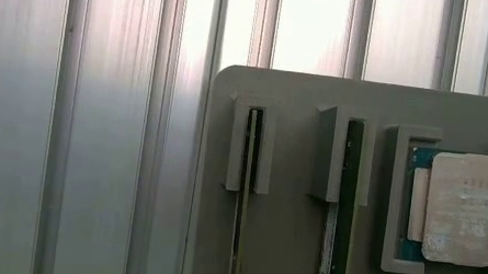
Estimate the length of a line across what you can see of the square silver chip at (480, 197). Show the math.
Physical size ≈ 4.3 cm
Edges: (472, 267), (486, 155)
Apparent size = √((486 − 472)² + (267 − 155)²) = 113 px
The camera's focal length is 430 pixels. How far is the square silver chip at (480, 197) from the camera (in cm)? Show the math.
Distance = focal length × physical size ÷ apparent size = 430 × 4.3 ÷ 113 = 16.4 cm
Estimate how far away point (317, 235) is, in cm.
17.5
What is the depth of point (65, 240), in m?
0.18
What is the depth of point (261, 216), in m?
0.17
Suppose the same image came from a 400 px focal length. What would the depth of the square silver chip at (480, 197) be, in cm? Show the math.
Distance = focal length × physical size ÷ apparent size = 400 × 4.3 ÷ 113 = 15.2 cm
